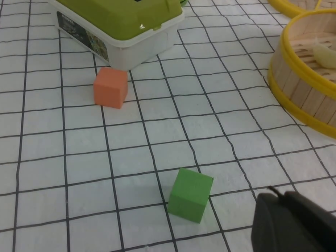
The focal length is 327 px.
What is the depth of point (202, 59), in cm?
52.1
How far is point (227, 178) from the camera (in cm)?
36.7
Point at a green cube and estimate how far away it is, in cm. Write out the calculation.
Pixel: (189, 194)
Endpoints: (182, 218), (198, 172)
Span in pixels = sqrt((198 - 182)**2 + (218 - 172)**2) = 49 px
Physical span ~ 4.8 cm
Depth = focal length * physical span / span in pixels = 327 * 4.8 / 49 = 32.0 cm
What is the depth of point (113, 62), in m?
0.47
